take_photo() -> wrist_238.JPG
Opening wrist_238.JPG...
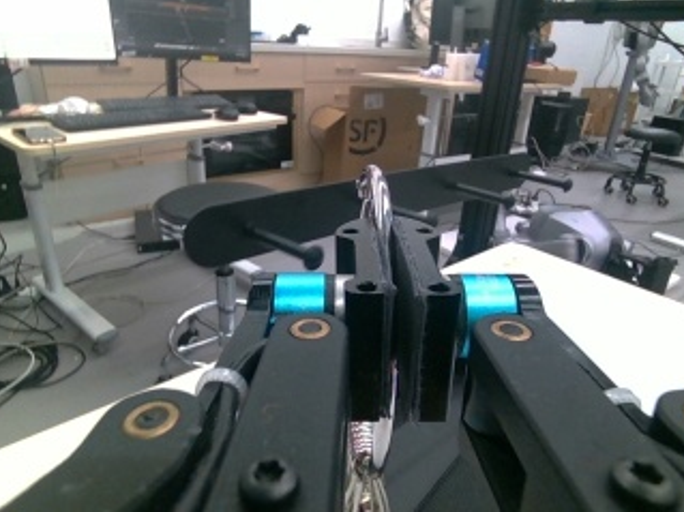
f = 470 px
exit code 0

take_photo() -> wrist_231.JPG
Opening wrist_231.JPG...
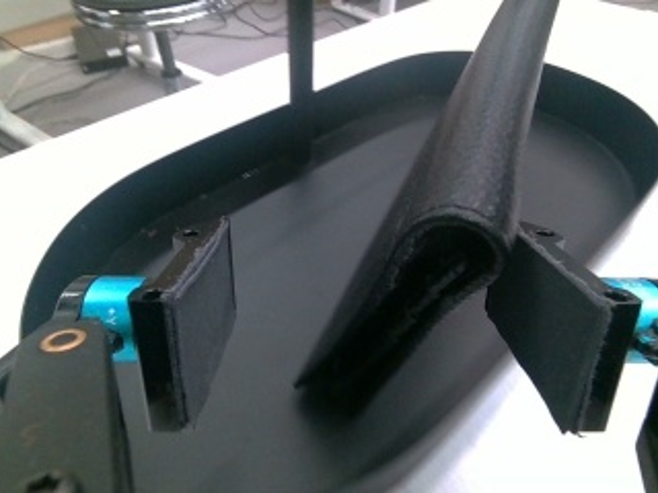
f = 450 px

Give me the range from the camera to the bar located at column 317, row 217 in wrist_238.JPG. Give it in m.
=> About 0.21 m from the camera.
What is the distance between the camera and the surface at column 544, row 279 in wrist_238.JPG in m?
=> Maybe 0.58 m.
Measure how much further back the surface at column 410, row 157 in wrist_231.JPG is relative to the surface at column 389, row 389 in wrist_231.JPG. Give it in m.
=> Close to 0.09 m.
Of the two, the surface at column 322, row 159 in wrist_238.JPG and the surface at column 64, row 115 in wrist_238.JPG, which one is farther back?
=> The surface at column 322, row 159 in wrist_238.JPG, it's more distant.
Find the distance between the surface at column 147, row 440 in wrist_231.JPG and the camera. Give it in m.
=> About 0.14 m from the camera.
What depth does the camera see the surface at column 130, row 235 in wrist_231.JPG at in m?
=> That's 0.19 m.
